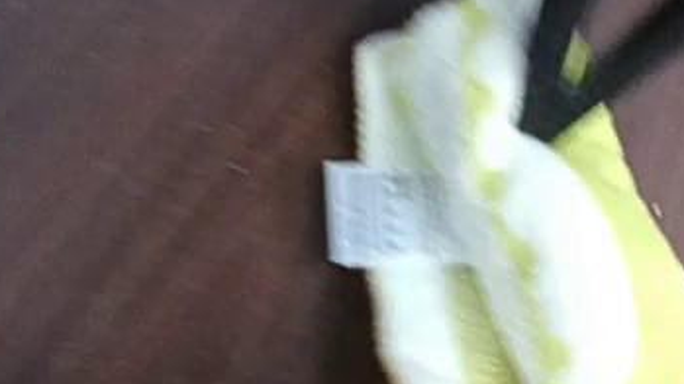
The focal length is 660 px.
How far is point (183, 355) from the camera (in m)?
0.15
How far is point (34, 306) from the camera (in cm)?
14.8
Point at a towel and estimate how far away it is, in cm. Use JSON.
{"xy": [563, 328], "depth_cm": 14.1}
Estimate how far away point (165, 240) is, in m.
0.17
